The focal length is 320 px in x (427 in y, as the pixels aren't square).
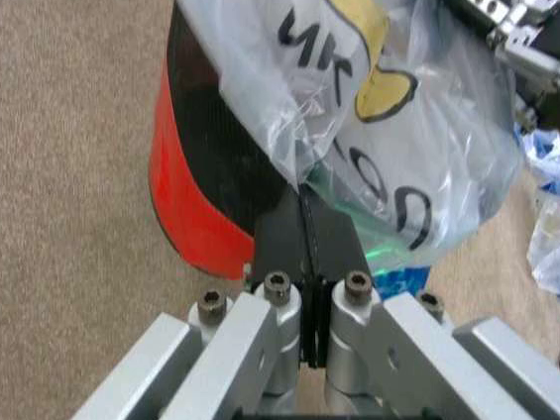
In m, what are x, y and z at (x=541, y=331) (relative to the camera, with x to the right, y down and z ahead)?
(0.749, 0.260, 0.942)

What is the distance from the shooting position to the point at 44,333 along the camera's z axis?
1.088 ft

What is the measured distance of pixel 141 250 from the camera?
40.6 centimetres

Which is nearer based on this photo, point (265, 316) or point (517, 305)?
point (265, 316)

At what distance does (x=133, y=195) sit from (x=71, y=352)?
6.02 inches

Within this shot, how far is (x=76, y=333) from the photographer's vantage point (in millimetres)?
348

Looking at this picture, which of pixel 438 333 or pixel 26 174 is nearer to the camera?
pixel 438 333

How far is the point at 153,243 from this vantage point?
0.42 metres

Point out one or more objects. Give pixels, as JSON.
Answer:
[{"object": "trash bin", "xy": [206, 153]}]

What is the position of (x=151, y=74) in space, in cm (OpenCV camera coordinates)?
(-19.0, -15.0, 46.4)

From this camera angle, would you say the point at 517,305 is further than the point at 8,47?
Yes

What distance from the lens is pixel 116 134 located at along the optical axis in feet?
1.37

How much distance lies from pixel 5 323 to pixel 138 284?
13.0 cm

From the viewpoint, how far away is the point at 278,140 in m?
0.12

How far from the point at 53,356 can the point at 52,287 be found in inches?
2.14

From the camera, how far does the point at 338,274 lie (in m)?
0.10

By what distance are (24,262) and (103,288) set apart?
0.268 ft

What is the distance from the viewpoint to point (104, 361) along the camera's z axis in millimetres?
358
